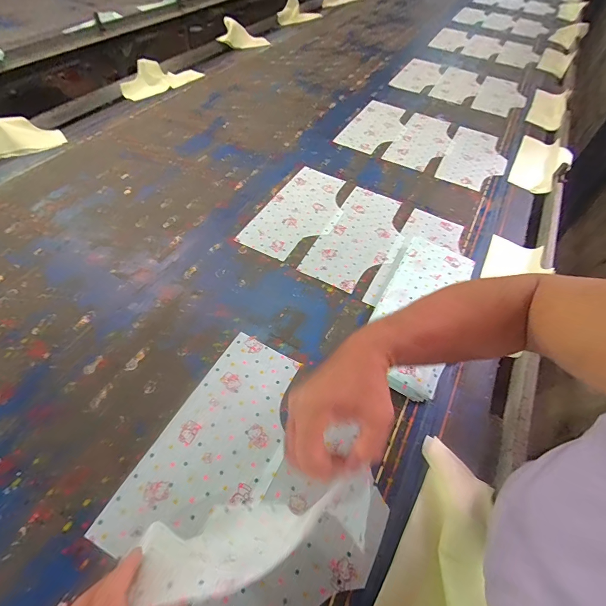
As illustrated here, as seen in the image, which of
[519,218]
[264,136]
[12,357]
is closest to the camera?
[12,357]

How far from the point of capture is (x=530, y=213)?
32.50 inches

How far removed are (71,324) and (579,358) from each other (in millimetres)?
702

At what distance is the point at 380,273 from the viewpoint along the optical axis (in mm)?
670

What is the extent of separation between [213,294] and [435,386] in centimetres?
42.1

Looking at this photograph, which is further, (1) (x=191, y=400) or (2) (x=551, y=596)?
(1) (x=191, y=400)

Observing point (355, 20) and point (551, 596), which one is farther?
point (355, 20)

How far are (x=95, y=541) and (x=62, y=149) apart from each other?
0.94 m

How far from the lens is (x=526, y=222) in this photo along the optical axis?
80.5cm

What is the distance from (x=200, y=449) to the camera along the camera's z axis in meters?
0.46

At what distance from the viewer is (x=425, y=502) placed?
44.4 centimetres

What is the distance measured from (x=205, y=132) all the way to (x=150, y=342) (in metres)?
0.69

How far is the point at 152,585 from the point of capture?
0.955 feet

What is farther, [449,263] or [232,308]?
[449,263]

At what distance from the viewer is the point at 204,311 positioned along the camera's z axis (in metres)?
0.59

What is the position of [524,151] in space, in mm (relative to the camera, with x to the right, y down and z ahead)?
(725, -498, 1065)

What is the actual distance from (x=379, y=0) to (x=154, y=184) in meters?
1.96

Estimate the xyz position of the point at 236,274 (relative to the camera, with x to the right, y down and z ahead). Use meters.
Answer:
(-0.132, -0.056, 0.647)

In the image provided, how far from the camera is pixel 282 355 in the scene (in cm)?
54.9

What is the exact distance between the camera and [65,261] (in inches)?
25.39

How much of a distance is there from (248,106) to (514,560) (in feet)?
4.01

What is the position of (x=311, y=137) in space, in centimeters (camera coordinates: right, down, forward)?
(2.4, -49.2, 96.3)

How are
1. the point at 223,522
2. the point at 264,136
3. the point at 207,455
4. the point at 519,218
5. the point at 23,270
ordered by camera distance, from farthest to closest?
the point at 264,136 > the point at 519,218 > the point at 23,270 > the point at 207,455 > the point at 223,522
